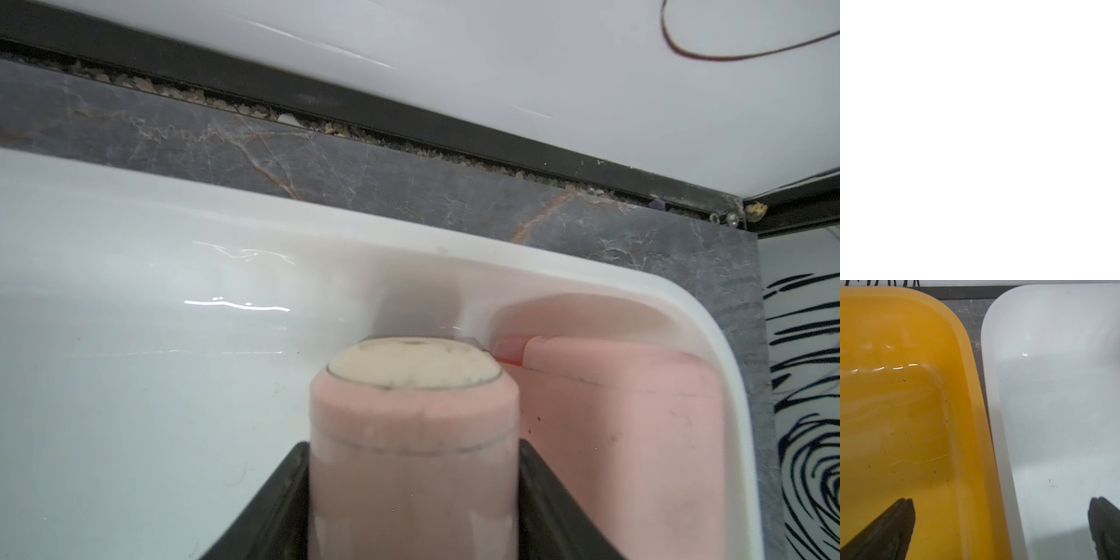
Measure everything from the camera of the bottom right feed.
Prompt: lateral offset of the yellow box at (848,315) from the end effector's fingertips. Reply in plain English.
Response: Something like 10.6 centimetres to the left.

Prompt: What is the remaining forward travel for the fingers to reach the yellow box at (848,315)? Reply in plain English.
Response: 8.0 centimetres forward.

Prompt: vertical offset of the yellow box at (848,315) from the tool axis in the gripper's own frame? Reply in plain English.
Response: Roughly 7.7 centimetres up.

